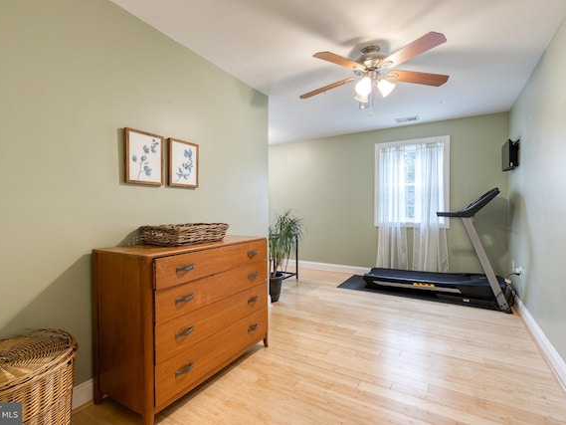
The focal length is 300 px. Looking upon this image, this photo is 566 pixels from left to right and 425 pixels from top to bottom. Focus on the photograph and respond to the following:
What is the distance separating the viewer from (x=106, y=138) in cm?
178

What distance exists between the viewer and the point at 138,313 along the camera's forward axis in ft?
4.78

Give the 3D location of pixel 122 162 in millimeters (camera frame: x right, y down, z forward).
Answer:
(-1033, -320, 1865)

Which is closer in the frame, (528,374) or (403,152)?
(528,374)

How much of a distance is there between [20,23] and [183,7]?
0.89 meters

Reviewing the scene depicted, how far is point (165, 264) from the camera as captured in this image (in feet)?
4.91

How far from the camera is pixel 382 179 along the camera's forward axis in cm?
483

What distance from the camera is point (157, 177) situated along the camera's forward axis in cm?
208

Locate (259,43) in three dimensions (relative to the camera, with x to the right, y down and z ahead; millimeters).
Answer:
(-187, -1306, 2277)

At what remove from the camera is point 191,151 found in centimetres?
236

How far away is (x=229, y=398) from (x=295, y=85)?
110 inches

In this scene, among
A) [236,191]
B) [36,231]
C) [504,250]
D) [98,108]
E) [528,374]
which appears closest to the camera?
[36,231]

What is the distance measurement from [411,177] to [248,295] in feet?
11.6

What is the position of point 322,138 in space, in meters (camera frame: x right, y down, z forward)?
(0.72, -1.34, 5.41)

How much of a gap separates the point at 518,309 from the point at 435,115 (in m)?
2.59

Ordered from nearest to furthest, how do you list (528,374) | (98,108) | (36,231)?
1. (36,231)
2. (98,108)
3. (528,374)

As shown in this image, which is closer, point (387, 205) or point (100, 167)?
point (100, 167)

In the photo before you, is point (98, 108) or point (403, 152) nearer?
point (98, 108)

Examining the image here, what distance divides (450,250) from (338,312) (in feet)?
7.33

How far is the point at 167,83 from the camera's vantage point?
2.18 metres

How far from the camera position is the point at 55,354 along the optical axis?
1.22 m

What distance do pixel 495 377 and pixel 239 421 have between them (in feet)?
5.59

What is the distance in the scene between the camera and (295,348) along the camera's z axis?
7.86 feet
